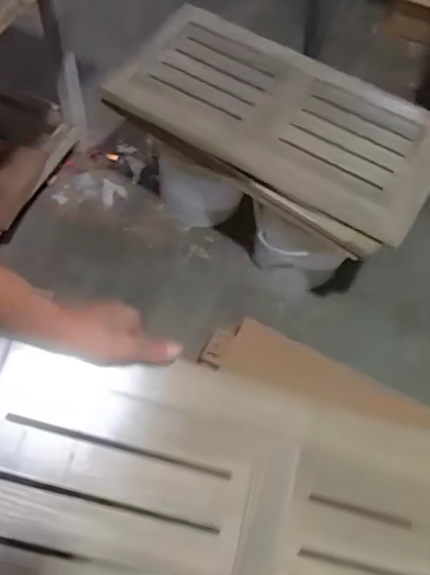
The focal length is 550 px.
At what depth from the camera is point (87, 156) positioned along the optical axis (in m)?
1.734

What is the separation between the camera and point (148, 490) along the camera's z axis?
61.1 cm

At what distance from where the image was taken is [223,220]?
5.452 feet

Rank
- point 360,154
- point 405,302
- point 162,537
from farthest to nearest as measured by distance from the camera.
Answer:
point 405,302 → point 360,154 → point 162,537

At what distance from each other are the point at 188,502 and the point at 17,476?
187 mm

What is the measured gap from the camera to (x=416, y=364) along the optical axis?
1.593 meters

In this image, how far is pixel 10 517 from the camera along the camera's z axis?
576 mm

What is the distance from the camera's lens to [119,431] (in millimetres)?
619

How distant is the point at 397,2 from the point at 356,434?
1.870 meters

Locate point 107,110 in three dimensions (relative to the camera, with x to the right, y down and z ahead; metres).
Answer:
(-0.351, -0.575, 1.757)

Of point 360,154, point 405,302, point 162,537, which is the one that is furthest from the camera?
point 405,302

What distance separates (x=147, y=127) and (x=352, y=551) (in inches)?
38.47

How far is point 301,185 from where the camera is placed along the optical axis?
118.9 cm

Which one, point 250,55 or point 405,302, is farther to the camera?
point 405,302

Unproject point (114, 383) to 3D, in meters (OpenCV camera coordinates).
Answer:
(-0.115, 0.108, 0.632)

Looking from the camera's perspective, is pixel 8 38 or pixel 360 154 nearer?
pixel 360 154

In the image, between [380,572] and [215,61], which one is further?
[215,61]

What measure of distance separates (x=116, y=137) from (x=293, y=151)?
75.6cm

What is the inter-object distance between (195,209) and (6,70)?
2.422 feet

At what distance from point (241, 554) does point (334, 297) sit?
1069mm

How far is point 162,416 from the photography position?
637 millimetres

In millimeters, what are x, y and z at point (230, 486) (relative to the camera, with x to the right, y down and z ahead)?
(17, 225, 641)

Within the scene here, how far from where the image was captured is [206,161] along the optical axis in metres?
1.313
